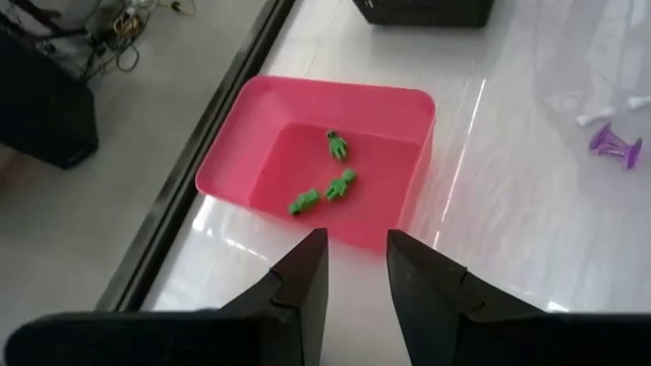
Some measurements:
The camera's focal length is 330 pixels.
Give the lateral move that would center the gripper on the green skeleton at <336, 192>. Answer in a sentence.
Answer: My estimate is 0.4 cm to the left.
Give the lateral move that would center the gripper on the pink bin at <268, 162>. Answer in a sentence.
Answer: My estimate is 7.6 cm to the left.
Along the direction of approach, how far does the green skeleton at <336, 192> lie ahead of the tips? Tell me briefly.
Answer: Still 18.2 cm.
